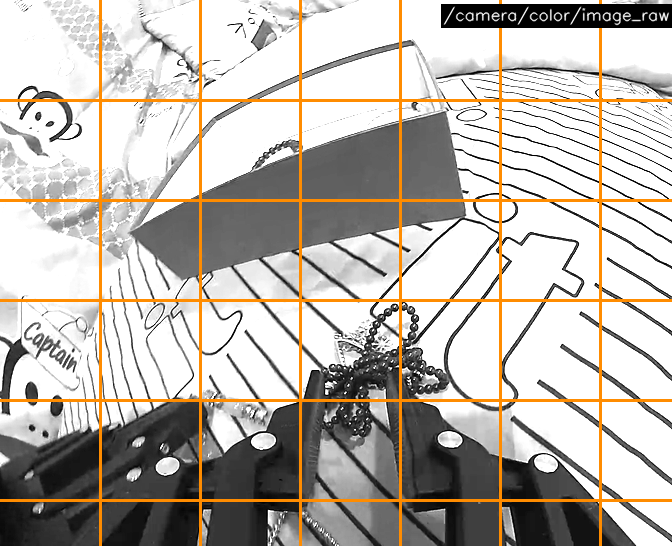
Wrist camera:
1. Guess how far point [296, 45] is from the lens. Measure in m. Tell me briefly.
About 0.588 meters.
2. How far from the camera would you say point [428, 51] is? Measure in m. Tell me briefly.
Roughly 0.279 meters.
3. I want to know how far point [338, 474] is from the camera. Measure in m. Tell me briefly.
It's about 0.116 meters away.
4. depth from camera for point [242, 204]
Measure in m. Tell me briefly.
I'd estimate 0.176 meters.
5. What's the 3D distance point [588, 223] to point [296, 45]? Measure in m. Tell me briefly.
Straight line: 0.710 meters.
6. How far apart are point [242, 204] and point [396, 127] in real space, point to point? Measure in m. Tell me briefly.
That's roughly 0.095 meters.
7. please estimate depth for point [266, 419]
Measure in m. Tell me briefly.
Maybe 0.145 meters.
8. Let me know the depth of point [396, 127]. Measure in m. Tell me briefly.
Approximately 0.129 meters.
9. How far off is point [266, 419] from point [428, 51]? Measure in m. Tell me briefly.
Estimated: 0.370 meters.
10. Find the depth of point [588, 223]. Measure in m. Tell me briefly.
That's 0.130 meters.
